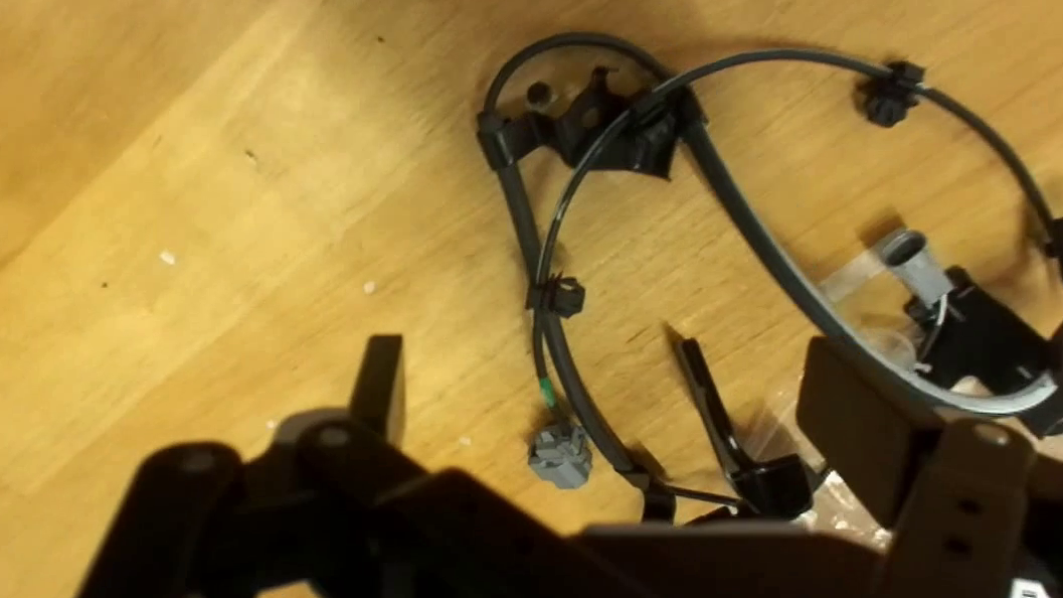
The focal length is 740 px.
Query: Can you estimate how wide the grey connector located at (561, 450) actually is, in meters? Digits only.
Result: 0.028
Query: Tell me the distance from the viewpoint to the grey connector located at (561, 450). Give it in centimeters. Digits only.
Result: 33.4
